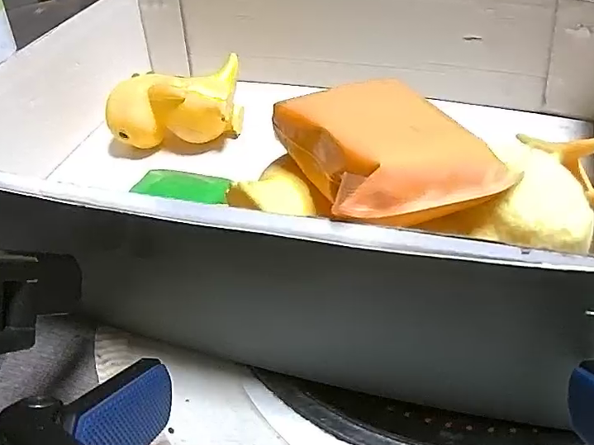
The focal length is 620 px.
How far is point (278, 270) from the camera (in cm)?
16.1
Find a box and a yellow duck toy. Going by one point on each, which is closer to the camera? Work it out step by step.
Box: at (421, 317), depth ≈ 15.8 cm
Yellow duck toy: at (146, 108), depth ≈ 29.1 cm
Comparison: 15.8 < 29.1
Closer: box
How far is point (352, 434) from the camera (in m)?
0.18
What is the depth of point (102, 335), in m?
0.22
